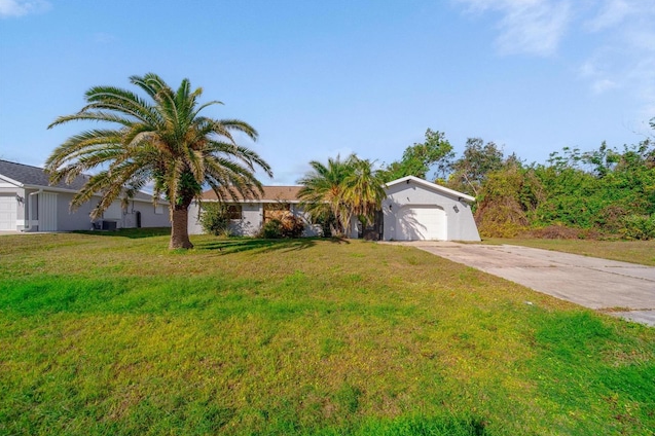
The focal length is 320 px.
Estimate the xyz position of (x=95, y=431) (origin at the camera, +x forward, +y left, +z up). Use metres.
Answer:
(2.64, 1.94, -1.78)

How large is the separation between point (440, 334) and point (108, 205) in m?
10.7

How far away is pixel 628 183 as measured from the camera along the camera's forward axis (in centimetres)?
1966

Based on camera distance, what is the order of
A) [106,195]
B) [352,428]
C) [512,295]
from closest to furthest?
[352,428] < [512,295] < [106,195]

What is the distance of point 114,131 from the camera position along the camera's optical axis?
10.6m

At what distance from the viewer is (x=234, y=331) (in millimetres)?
4303

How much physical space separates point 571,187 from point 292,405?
24.8 metres

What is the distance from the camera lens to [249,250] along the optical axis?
11.5 metres

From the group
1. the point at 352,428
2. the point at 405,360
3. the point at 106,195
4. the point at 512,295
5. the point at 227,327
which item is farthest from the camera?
the point at 106,195

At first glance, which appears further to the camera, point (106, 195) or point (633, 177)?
point (633, 177)

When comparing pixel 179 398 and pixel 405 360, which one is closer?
pixel 179 398

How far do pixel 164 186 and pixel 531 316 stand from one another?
10.2m

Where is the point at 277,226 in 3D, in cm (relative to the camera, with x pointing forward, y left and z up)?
(1738, 277, -48)

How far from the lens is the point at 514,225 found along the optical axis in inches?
847

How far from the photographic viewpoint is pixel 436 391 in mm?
3150

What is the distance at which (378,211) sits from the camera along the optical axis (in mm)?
18402

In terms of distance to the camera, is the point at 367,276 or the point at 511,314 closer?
the point at 511,314

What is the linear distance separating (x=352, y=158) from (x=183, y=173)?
8.50 metres

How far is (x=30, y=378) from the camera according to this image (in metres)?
3.31

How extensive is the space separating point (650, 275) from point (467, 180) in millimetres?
30096

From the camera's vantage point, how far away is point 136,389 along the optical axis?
3159 mm

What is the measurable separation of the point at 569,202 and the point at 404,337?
73.0ft

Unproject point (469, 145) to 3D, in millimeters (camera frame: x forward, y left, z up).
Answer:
(38974, -17507, 8941)
